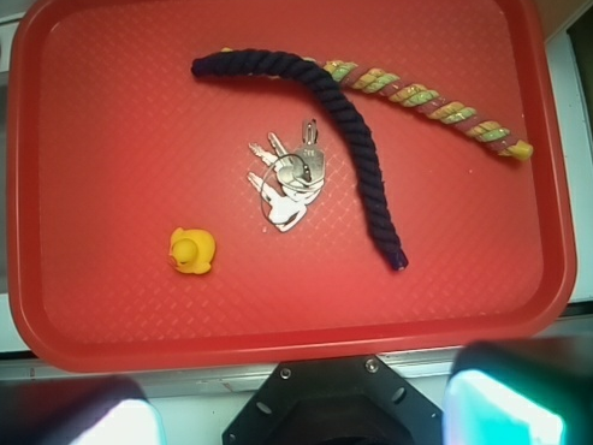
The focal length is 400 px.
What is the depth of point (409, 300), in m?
0.284
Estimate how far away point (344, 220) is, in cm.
28.7
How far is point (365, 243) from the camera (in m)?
0.286
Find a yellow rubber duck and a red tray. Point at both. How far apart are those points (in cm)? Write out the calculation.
Yellow rubber duck: pixel (191, 253), depth ≈ 26.6 cm
Red tray: pixel (87, 314), depth ≈ 27.5 cm
Difference across the image ≈ 9.0 cm
Depth difference = 27.5 − 26.6 = 0.9 cm
Straight-line distance = √(difference across the image² + depth difference²) = √(9.0² + 0.9²) = 9.0 cm
